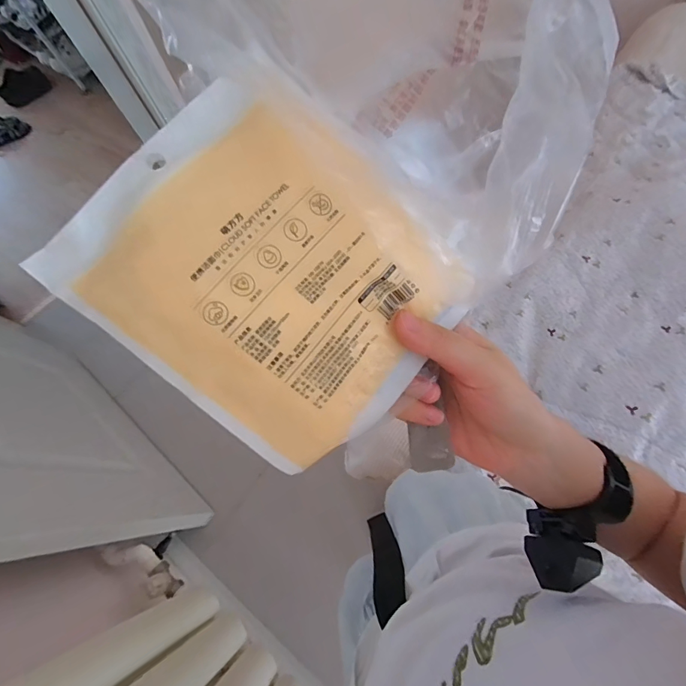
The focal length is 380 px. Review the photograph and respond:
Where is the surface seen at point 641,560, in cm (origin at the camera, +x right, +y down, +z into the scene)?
(23.2, 16.7, 28.8)

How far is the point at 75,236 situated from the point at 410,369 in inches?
6.39

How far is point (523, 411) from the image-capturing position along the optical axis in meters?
0.193

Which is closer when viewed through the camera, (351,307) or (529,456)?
(351,307)

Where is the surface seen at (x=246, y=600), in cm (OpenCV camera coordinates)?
(-27.0, 73.3, 119.6)

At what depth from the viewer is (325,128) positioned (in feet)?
0.539

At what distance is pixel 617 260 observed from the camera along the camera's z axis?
78.7 cm

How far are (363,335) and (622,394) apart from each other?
2.381ft

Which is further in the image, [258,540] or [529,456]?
[258,540]

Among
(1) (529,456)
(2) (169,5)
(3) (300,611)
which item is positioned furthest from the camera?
(3) (300,611)

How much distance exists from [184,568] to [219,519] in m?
0.139

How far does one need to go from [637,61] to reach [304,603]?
1.999m

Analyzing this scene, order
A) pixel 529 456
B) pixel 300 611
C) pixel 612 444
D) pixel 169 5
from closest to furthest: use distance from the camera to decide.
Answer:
pixel 169 5 → pixel 529 456 → pixel 612 444 → pixel 300 611

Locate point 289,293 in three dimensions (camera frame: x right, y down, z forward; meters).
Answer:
(-0.024, -0.024, 0.176)

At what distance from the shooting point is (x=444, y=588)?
0.355 metres

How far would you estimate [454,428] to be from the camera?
0.710 feet

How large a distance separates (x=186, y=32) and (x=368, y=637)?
47.6 centimetres

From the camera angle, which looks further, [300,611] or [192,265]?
[300,611]

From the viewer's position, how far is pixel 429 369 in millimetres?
197

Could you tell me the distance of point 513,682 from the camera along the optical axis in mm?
226

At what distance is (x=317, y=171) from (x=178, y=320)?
0.090 m

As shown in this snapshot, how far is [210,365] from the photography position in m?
0.175

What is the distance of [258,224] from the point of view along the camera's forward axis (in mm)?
169
